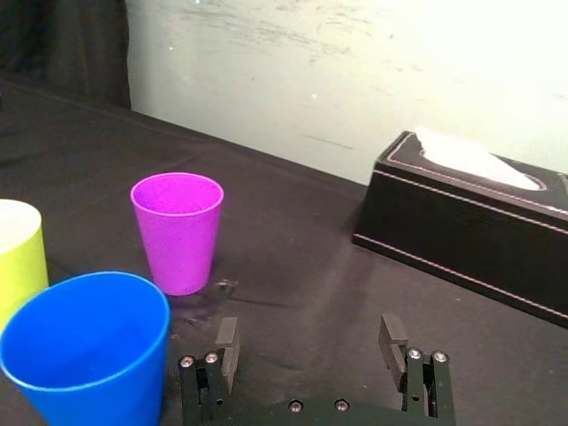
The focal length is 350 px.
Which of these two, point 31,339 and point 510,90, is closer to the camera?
point 31,339

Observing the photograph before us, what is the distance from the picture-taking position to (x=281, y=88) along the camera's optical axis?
30.19 inches

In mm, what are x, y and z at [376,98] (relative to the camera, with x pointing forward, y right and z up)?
(684, 175, 235)

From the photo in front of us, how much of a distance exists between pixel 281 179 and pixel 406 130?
1.116ft

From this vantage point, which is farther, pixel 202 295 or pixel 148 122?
pixel 148 122

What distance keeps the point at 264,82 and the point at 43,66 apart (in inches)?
20.26

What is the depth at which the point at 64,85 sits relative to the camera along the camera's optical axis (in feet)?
2.76

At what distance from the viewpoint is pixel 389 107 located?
680 millimetres

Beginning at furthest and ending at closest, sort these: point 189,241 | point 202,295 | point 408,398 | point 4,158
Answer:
point 4,158, point 202,295, point 189,241, point 408,398

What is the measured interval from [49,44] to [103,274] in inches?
34.37

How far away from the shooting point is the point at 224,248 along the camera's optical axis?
0.33 metres

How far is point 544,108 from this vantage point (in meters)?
0.57

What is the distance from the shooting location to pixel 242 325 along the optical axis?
0.26 m

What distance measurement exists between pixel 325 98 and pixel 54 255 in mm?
590

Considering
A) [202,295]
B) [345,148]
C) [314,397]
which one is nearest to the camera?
[314,397]

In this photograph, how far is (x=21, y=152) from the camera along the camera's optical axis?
44.3 cm

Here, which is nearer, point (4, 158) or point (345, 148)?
point (4, 158)

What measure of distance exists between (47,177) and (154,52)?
0.62 metres

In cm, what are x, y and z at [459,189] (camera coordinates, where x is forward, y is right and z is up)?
(29.5, 14.5, 2.5)

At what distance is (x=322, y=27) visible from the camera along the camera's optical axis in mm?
676

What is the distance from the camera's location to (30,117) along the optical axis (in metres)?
0.54

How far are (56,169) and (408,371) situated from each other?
444 millimetres

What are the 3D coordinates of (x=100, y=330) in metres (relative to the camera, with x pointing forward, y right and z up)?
(0.189, -0.102, -0.061)
